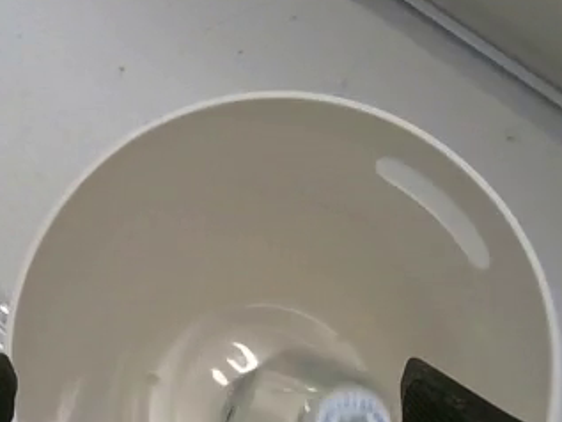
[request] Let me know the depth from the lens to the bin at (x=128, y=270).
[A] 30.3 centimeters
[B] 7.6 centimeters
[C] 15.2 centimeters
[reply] A
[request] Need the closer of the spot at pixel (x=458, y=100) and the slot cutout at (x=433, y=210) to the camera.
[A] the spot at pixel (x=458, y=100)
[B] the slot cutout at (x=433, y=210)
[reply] B
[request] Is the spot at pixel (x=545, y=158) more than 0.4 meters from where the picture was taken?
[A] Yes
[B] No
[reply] A
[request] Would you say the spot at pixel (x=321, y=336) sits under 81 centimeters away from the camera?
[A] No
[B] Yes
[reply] B
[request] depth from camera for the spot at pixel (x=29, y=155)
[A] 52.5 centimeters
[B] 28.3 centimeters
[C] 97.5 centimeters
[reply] A
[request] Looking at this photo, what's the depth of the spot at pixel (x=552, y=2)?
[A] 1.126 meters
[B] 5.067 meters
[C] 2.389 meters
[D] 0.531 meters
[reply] D
